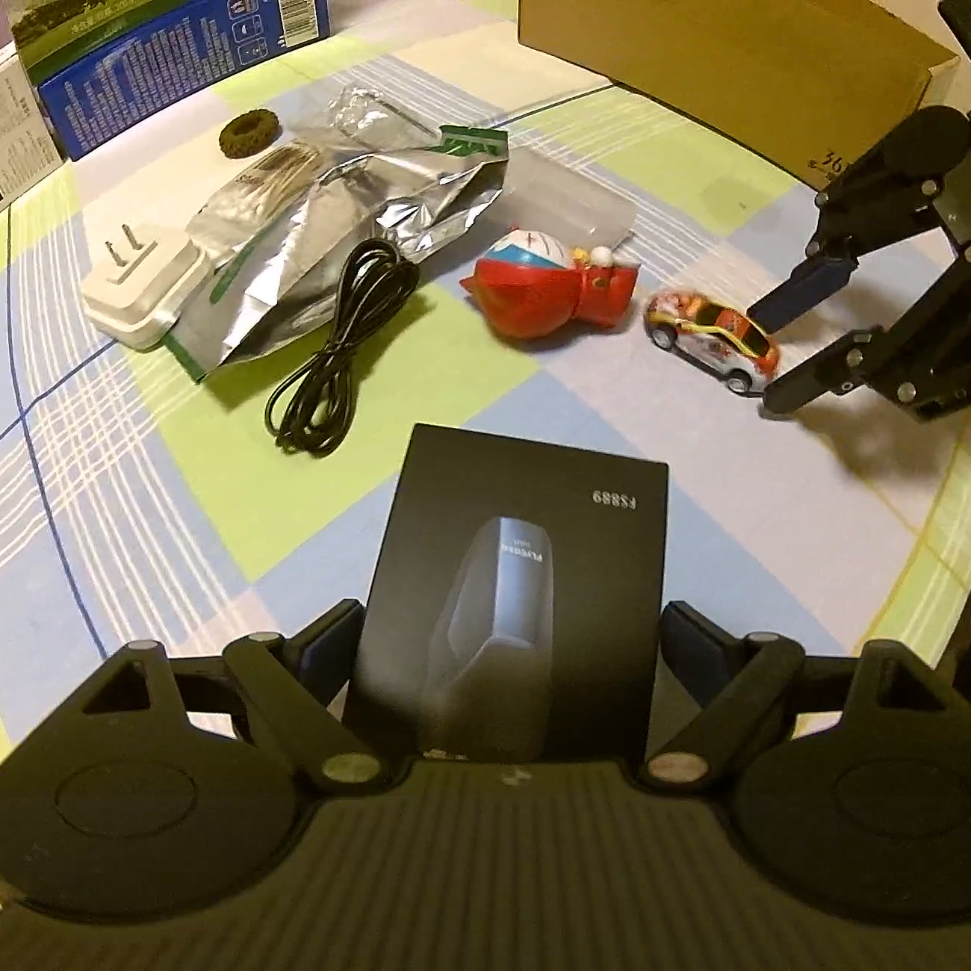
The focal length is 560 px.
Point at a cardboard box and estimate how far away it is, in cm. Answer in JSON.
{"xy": [508, 641], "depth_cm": 12.8}
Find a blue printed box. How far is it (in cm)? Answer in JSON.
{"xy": [201, 42], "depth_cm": 32.0}
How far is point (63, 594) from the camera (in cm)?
17.8
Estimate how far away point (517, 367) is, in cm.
23.4
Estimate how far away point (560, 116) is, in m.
0.336
